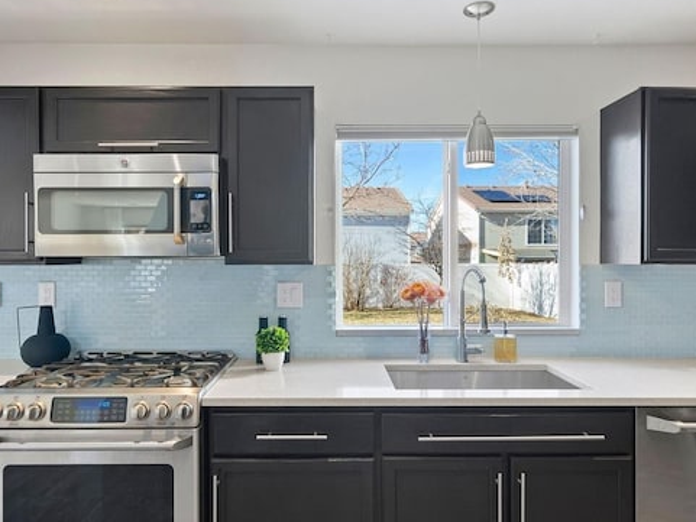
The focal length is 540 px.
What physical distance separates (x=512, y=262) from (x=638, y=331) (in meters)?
0.67

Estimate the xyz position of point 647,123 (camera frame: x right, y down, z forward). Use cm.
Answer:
(123, -57, 224)

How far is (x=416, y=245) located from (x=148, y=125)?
1.36 m

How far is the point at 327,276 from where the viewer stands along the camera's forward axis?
260 centimetres

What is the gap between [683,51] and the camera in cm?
263

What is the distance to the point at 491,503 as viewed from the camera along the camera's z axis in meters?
1.88

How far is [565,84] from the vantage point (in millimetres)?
2616

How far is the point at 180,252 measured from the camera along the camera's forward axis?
2.14 metres

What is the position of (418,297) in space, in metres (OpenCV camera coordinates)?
(0.31, 0.16, 2.39)

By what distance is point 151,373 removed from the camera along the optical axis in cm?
209

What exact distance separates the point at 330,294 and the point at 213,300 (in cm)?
57

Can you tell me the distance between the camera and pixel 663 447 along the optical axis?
6.19ft

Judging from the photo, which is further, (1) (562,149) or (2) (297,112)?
(1) (562,149)

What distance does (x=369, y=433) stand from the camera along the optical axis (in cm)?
189

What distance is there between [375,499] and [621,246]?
1535 mm

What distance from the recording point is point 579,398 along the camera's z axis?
6.18ft

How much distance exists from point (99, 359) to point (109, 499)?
0.78 metres

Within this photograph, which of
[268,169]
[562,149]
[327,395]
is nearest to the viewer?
[327,395]

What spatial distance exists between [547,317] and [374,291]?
0.88m

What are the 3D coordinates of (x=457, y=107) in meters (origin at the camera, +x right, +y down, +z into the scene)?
(0.53, -0.74, 2.61)

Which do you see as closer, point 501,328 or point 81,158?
point 81,158

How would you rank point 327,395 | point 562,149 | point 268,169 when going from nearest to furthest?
point 327,395
point 268,169
point 562,149

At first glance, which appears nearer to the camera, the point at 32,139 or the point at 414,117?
the point at 32,139
